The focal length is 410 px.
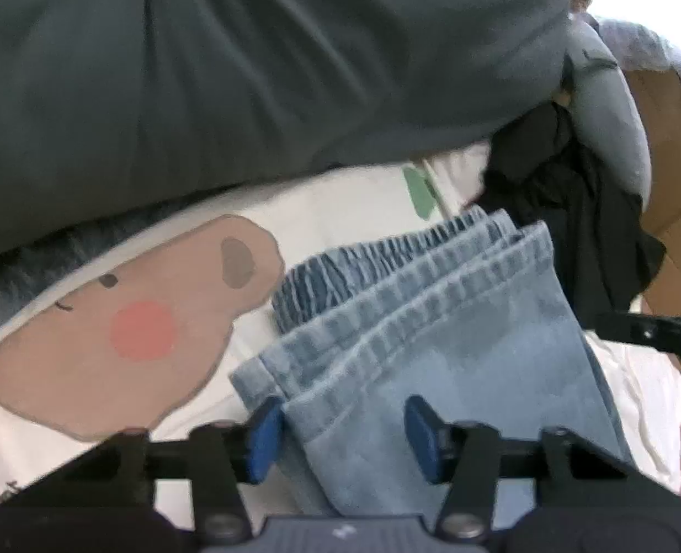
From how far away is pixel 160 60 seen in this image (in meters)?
0.165

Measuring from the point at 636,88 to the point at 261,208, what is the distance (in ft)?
2.097

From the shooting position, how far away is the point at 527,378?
0.195m

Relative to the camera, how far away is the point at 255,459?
0.093 m

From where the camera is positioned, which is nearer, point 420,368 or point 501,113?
point 420,368

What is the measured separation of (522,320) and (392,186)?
0.595ft

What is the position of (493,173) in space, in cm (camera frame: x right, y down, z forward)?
(14.2, -9.7, 35.7)

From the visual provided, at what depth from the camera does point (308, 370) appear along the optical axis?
157mm

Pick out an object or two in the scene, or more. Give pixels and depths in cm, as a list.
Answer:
- cardboard box (679, 229): 50.2 cm
- large dark grey-green duvet (216, 47): 18.0 cm

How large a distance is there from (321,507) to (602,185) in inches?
15.81

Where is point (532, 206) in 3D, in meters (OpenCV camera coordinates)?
(0.181, -0.069, 0.357)

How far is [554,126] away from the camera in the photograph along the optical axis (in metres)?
0.363

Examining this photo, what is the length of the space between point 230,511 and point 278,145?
0.770ft

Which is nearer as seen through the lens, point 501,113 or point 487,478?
point 487,478

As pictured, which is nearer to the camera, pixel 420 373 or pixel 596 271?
pixel 420 373

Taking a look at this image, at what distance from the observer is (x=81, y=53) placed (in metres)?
0.133

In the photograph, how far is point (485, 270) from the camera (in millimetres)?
199

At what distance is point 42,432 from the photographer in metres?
0.145
